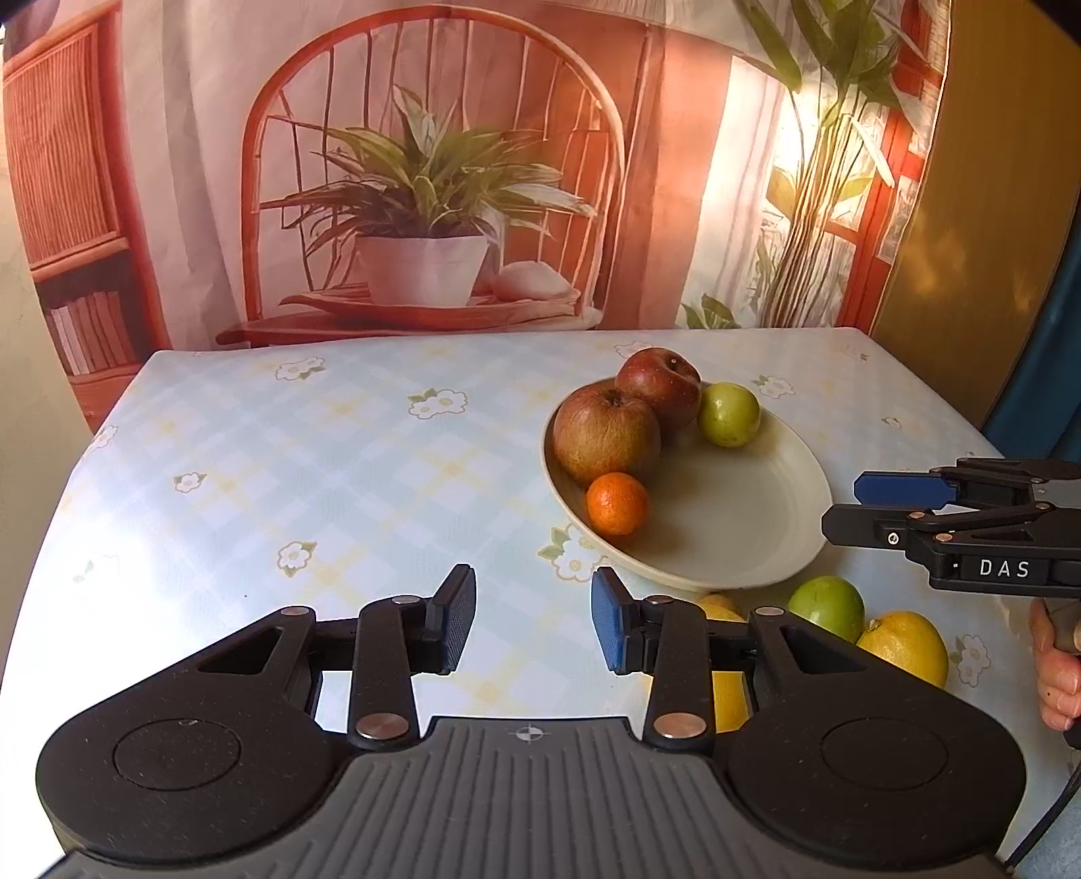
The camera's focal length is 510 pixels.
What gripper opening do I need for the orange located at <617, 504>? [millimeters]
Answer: 33 mm
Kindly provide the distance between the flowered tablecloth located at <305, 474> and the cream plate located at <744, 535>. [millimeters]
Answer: 282 mm
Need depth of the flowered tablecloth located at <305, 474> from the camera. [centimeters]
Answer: 30.9 cm
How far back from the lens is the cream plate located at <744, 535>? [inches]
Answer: 11.4 in
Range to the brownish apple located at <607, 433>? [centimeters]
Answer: 27.8 cm
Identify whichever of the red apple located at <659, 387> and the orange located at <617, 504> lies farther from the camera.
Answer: the red apple
